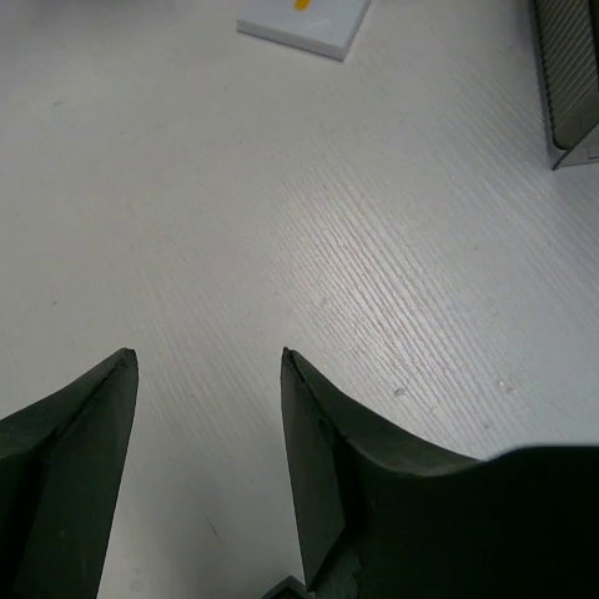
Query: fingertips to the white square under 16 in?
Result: yes
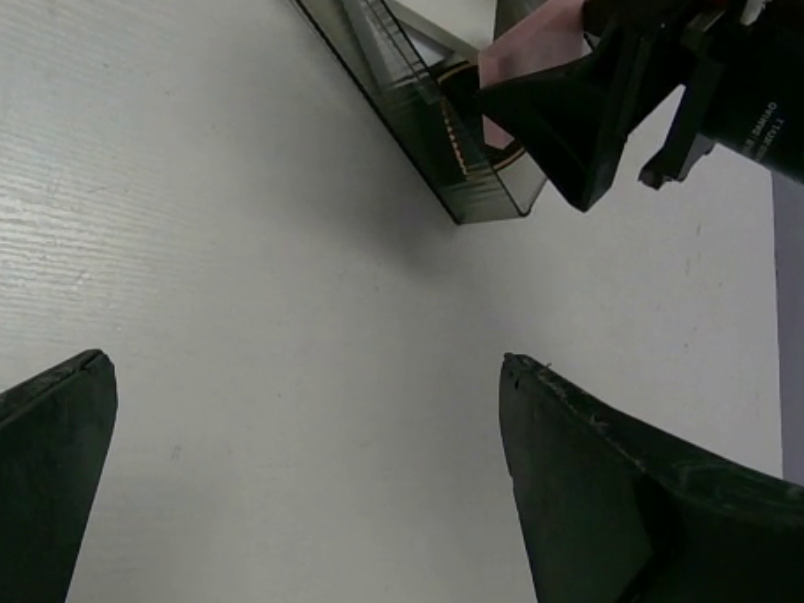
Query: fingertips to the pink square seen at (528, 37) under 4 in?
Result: no
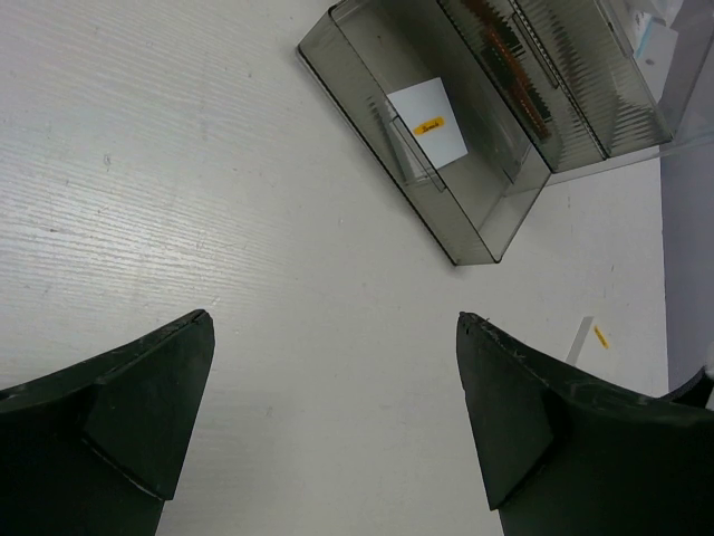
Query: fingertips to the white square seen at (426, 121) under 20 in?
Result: yes
